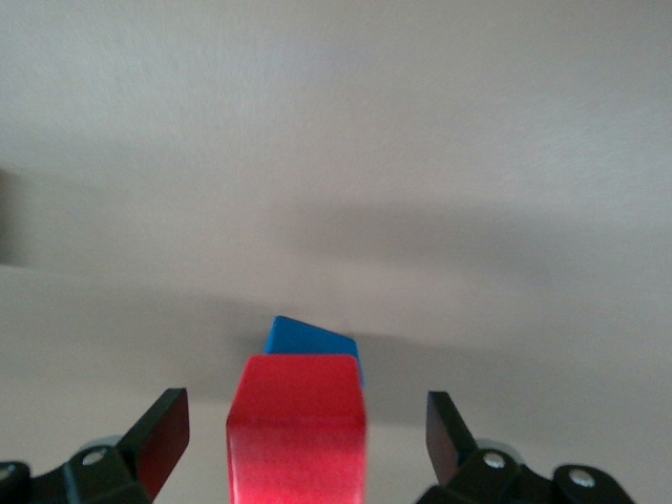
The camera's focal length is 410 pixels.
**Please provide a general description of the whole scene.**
A red block stands in the lower part of the view, with part of a blue object visible behind it. Two dark gripper fingers with reddish inner faces appear on either side. The surroundings are a plain, pale grey surface marked by soft shadows.

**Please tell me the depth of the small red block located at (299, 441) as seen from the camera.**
It's roughly 15.2 cm from the lens.

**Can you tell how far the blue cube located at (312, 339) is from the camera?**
Looks like 22.8 cm.

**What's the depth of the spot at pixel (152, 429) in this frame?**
The camera is 12.1 cm from the spot at pixel (152, 429).

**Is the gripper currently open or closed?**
The gripper is open, with its two fingers spread apart.

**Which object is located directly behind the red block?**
A blue block-like object.

